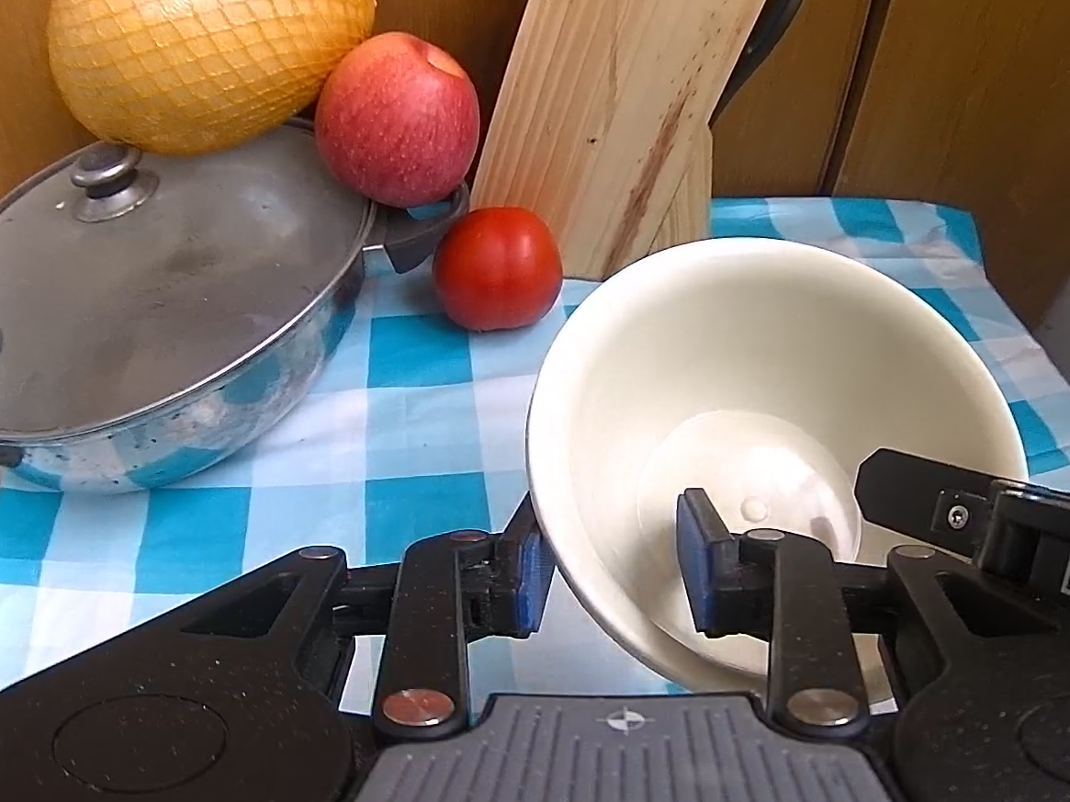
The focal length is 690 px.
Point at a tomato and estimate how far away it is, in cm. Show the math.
Position in the image: (497, 269)
Endpoints: (432, 274), (561, 263)
Apparent size = √((561 − 432)² + (274 − 263)²) = 129 px
True size ≈ 6.9 cm
Depth = focal length × true size / apparent size = 690 × 6.9 / 129 = 36.9 cm
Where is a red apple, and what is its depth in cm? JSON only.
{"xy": [396, 131], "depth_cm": 27.9}
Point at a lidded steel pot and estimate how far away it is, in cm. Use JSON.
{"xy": [139, 315], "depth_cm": 22.5}
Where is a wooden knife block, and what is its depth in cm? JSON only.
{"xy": [616, 95], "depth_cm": 33.9}
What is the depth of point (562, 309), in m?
0.399
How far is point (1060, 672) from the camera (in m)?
0.058
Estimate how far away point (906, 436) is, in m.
0.167
